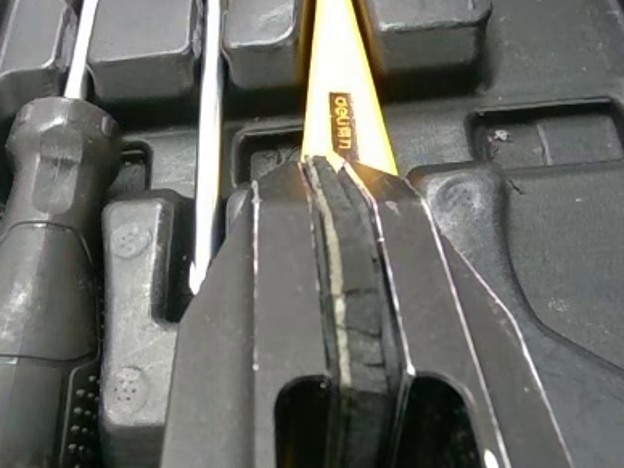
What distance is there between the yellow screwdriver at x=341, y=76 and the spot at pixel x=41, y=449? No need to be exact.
8 centimeters
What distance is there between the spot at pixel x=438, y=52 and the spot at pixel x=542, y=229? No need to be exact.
4 centimeters
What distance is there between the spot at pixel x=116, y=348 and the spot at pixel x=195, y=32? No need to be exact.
7 centimeters
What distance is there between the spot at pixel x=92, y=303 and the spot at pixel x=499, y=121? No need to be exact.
8 centimeters
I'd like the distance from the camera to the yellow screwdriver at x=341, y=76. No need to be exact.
11 centimeters
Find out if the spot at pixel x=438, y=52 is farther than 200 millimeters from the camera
no
